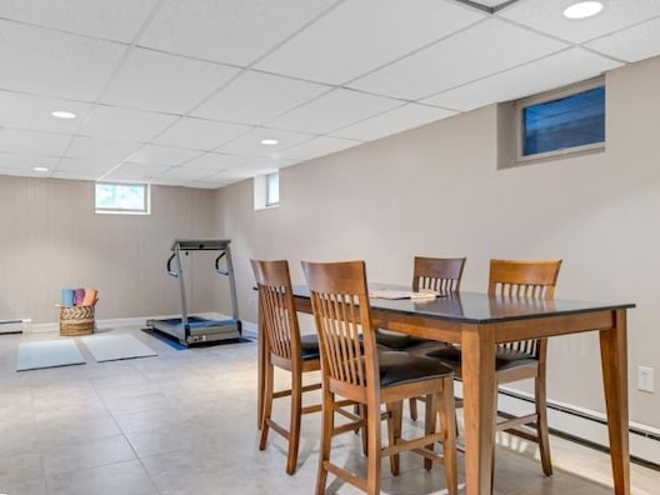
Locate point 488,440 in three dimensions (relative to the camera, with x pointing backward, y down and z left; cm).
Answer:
(-177, 66, -54)

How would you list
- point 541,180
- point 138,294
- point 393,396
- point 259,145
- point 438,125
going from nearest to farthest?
point 393,396 → point 541,180 → point 438,125 → point 259,145 → point 138,294

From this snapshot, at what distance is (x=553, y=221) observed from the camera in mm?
3245

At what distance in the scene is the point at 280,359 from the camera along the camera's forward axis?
9.18ft

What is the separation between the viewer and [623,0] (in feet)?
6.84

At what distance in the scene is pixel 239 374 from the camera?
476 cm

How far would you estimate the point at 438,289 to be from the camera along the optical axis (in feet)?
10.6

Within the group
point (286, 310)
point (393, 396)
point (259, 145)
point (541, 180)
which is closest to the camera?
point (393, 396)

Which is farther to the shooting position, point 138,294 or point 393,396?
point 138,294

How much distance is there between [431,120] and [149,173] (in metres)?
4.22

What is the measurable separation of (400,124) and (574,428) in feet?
8.19

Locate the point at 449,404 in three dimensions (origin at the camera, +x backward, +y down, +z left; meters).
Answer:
(-2.22, 0.67, -0.51)

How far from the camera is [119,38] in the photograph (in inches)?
98.2

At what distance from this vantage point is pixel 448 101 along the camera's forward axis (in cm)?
353

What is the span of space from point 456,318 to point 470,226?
2156 millimetres

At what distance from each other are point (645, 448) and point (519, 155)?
1.96 m

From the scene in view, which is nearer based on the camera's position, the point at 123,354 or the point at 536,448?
the point at 536,448

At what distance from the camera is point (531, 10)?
2182 millimetres

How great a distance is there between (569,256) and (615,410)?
122 cm

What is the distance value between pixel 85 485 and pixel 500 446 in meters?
2.20

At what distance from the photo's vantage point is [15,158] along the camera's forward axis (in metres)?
5.72

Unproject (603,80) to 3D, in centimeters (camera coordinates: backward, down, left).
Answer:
(-308, -100, -164)

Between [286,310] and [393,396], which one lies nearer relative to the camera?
[393,396]
